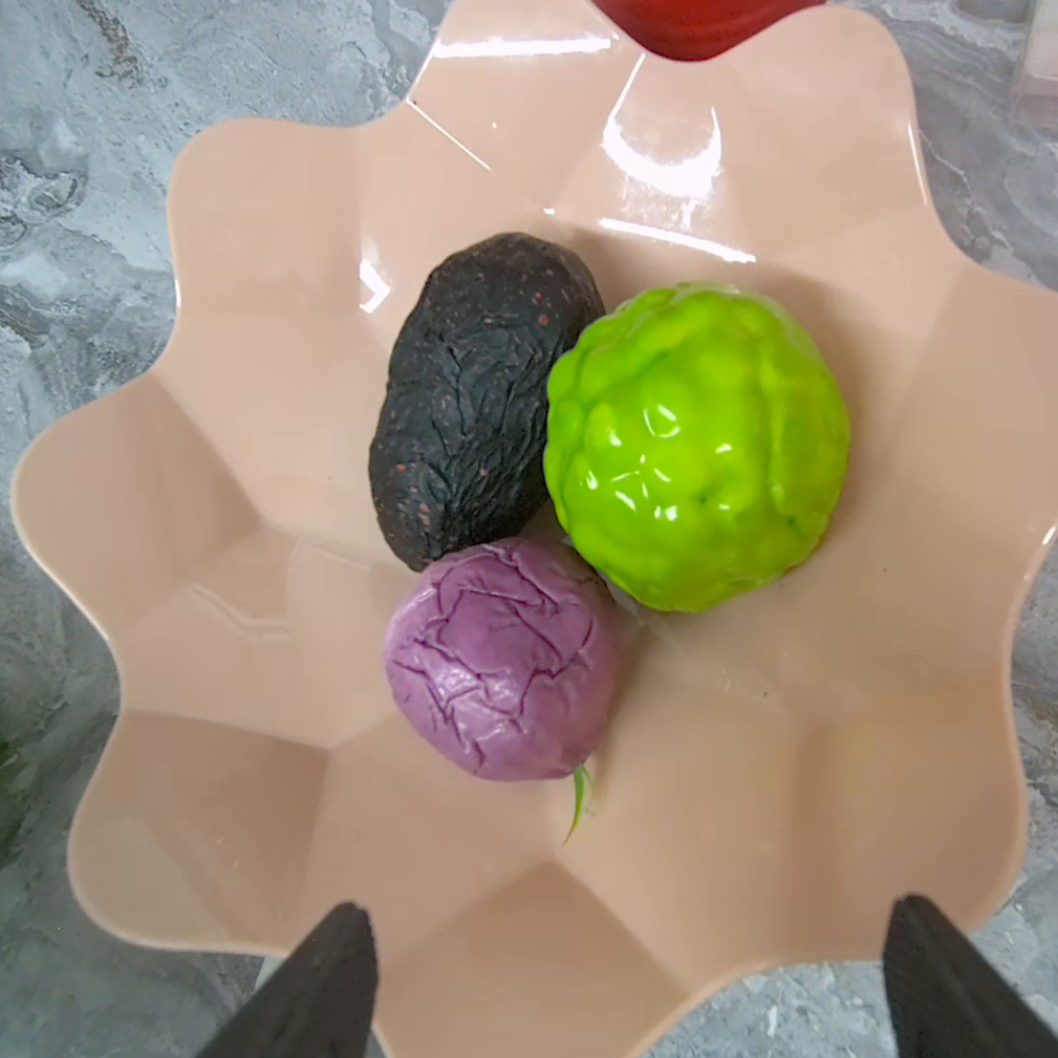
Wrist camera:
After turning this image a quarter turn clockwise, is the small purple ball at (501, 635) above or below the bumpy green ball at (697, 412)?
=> above
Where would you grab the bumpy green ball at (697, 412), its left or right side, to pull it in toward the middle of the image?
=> left
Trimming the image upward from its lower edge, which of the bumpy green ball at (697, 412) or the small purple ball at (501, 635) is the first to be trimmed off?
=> the small purple ball
